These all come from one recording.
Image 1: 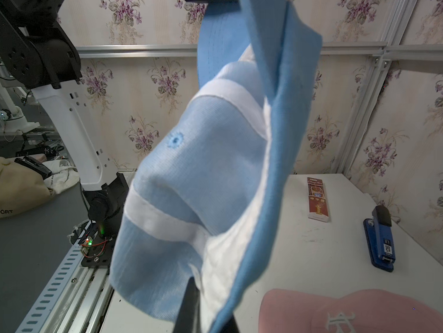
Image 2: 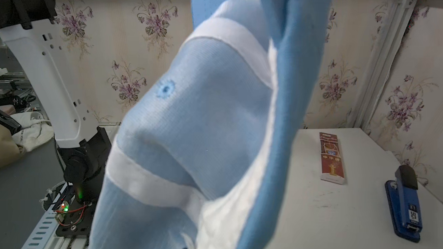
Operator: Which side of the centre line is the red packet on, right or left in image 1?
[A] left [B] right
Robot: [B] right
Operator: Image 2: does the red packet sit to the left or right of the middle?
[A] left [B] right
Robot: [B] right
